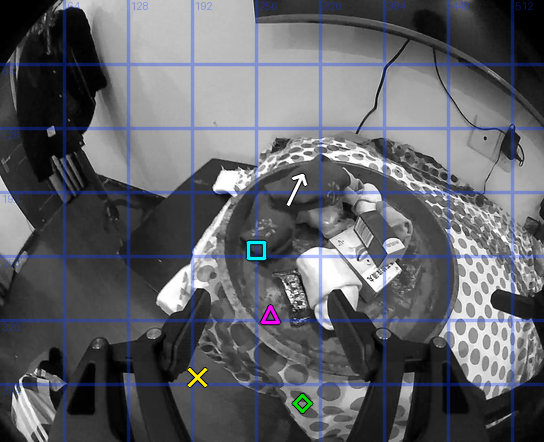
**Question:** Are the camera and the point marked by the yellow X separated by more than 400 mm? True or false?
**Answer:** True

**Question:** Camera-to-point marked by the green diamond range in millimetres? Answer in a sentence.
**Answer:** The distance between the lens and the point marked by the green diamond is 171 mm.

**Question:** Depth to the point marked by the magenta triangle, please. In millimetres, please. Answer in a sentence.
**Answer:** The camera sees the point marked by the magenta triangle at a depth of 213 mm.

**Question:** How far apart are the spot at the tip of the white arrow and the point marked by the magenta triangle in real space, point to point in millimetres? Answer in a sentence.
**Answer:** The spot at the tip of the white arrow and the point marked by the magenta triangle sit about 161 mm from each other.

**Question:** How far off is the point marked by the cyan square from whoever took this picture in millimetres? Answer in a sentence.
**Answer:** The camera is separated from the point marked by the cyan square by 234 mm.

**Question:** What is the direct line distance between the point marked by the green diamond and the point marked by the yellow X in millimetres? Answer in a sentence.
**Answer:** The real-world distance between the point marked by the green diamond and the point marked by the yellow X is approximately 694 mm.

